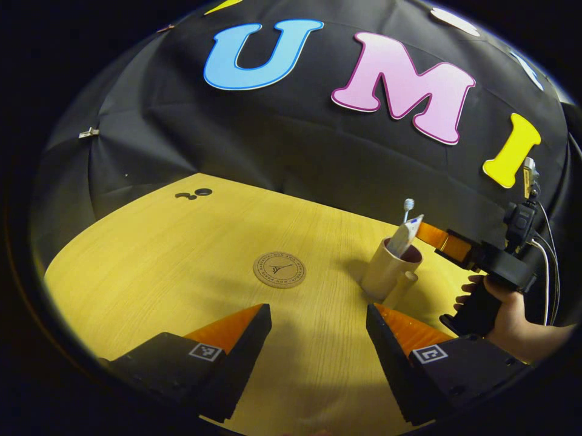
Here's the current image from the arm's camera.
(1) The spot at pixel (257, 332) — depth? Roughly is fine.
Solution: The spot at pixel (257, 332) appears at a camera distance of 11 cm.
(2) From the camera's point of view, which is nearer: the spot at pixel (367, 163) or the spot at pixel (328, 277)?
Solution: Of the spot at pixel (367, 163) and the spot at pixel (328, 277), the lower depth value goes to the spot at pixel (328, 277).
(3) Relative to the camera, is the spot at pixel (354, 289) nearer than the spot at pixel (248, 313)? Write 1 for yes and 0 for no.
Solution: 0
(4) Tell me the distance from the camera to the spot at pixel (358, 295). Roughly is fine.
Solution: Seen from the camera, the spot at pixel (358, 295) lies at a depth of 29 cm.
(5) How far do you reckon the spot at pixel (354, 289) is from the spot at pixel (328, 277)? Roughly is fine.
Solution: In the real scene, the spot at pixel (354, 289) and the spot at pixel (328, 277) are separated by 5 cm, point to point.
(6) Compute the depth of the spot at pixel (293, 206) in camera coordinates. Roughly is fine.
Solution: In camera coordinates, the spot at pixel (293, 206) has a depth of 55 cm.
